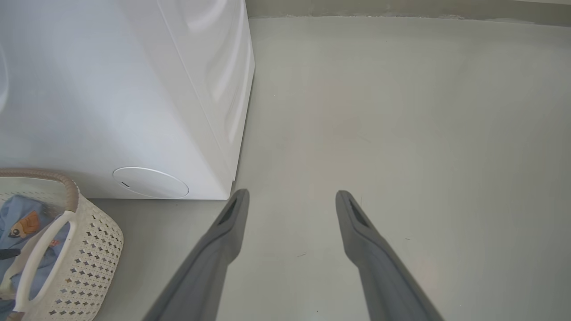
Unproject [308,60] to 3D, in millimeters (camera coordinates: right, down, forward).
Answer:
(66, -284, 632)

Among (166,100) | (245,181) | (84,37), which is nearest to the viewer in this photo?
(84,37)

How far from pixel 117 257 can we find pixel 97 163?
0.157m

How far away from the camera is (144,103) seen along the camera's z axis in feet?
0.641

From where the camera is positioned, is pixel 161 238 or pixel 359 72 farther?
pixel 359 72

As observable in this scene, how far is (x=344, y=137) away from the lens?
0.467m

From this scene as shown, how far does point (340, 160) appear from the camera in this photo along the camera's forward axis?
433mm

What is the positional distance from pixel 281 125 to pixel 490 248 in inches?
16.58

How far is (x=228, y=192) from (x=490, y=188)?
460mm

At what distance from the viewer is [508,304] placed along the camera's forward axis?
0.287 m

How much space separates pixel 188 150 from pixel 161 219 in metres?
0.199

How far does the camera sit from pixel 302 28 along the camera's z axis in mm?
743

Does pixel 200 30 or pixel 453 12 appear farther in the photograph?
pixel 453 12

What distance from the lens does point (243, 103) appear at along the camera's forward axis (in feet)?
1.521

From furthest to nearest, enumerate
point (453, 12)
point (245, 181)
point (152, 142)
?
point (453, 12)
point (245, 181)
point (152, 142)

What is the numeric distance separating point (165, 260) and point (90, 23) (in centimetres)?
32.5

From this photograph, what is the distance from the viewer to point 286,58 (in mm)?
641

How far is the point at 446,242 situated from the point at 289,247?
0.801 feet

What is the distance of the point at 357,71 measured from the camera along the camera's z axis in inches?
23.45

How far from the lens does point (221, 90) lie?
1.085ft

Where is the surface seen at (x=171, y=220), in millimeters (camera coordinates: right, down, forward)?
(-195, 104, 378)

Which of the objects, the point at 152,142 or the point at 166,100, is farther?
the point at 152,142

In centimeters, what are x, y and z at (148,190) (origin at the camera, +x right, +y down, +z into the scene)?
(-21.4, 4.7, 34.5)
